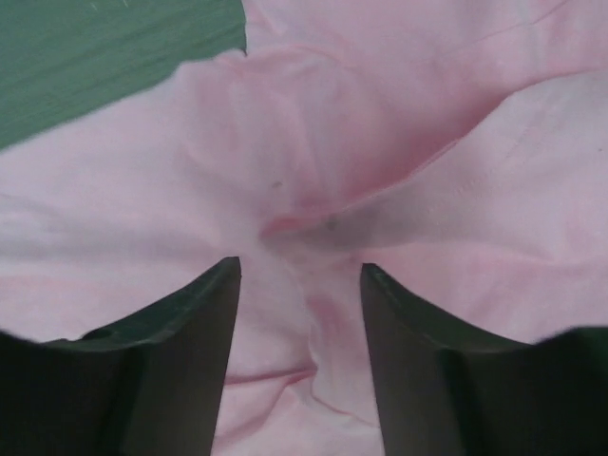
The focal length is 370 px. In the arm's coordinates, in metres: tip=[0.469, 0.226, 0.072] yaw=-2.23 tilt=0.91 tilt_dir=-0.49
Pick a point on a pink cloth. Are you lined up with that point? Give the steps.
Pink cloth: at (423, 138)
Going straight down, the gripper lands at: (318, 263)
Gap right in the image ≈ 0.051 m
Gap up in the image ≈ 0.063 m
Image right, in the arm's axes = (cos(yaw), sin(yaw)) = (cos(-2.23), sin(-2.23)) = (-0.612, -0.790)
Image up, in the arm's axes = (-sin(yaw), cos(yaw)) = (0.790, -0.612)
Move = gap right × image right + gap up × image up = 0.051 × (-0.612, -0.790) + 0.063 × (0.790, -0.612) = (0.019, -0.079) m
New position = tip + move = (0.469, 0.226) + (0.019, -0.079) = (0.488, 0.147) m
Length of the move = √(0.019² + (-0.079)²) = 0.081 m
Lined up (within 0.02 m)? 0.081 ≥ 0.02, so no
